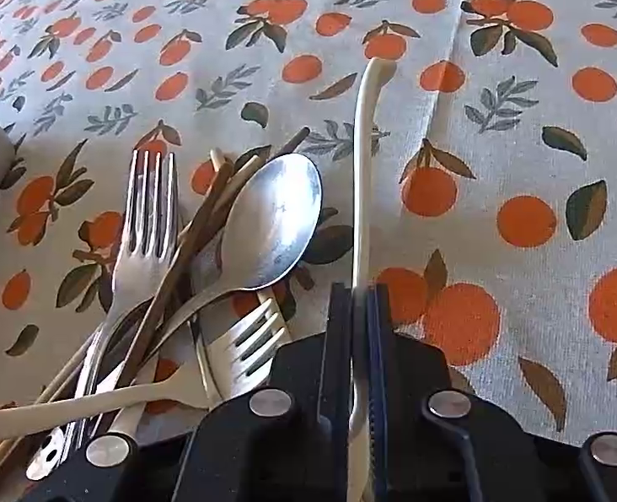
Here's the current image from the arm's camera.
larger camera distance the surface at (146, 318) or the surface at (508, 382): the surface at (146, 318)
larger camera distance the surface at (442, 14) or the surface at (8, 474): the surface at (442, 14)
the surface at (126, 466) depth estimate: 70 millimetres
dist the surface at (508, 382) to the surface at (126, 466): 114 millimetres
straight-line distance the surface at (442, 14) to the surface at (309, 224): 144 millimetres
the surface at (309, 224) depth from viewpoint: 176 millimetres
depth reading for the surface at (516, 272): 162 millimetres
